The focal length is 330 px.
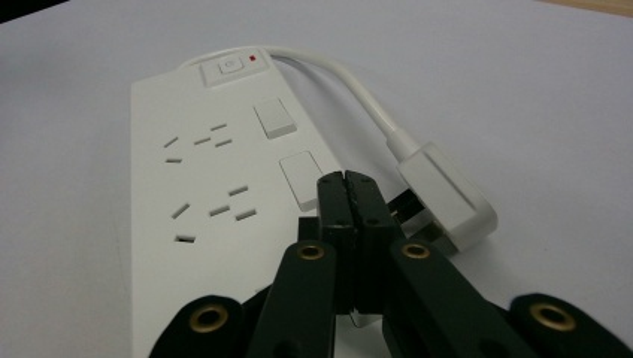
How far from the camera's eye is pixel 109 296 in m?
0.129

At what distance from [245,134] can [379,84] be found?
10.3cm

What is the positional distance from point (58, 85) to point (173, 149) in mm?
179

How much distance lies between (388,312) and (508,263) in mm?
77

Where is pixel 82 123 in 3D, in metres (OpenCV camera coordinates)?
(-0.154, -0.037, 0.213)

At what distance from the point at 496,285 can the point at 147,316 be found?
119 mm

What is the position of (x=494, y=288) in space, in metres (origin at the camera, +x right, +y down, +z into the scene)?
(0.065, 0.040, 0.117)

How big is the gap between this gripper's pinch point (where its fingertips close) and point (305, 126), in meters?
0.050

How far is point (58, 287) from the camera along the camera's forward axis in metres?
0.134

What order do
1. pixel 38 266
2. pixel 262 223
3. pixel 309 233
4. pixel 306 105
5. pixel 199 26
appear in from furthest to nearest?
pixel 199 26 > pixel 306 105 > pixel 38 266 > pixel 262 223 > pixel 309 233

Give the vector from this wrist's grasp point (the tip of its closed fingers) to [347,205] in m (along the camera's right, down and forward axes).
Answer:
(-0.001, 0.000, -0.027)

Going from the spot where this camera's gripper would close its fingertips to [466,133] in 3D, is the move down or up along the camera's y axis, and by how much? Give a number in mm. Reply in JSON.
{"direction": "up", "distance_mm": 31}

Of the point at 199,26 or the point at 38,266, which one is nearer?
the point at 38,266

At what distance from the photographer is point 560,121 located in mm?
171

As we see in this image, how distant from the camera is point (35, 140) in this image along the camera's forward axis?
205 millimetres

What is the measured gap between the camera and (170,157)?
0.144 m

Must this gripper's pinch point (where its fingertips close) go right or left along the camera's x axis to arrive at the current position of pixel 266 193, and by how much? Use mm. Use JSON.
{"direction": "left", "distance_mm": 28}

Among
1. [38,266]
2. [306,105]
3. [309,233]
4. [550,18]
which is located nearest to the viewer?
[309,233]

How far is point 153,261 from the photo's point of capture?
0.361 feet

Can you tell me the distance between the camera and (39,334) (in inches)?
4.79

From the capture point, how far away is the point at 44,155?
194 millimetres

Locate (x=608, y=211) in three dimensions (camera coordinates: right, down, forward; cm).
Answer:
(12.1, 1.3, 13.4)

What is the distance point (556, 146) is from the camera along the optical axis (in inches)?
6.28

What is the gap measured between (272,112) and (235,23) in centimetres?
18.3

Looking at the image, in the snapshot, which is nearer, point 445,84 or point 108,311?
point 108,311

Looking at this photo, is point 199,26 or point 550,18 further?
point 199,26

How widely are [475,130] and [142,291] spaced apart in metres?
0.169
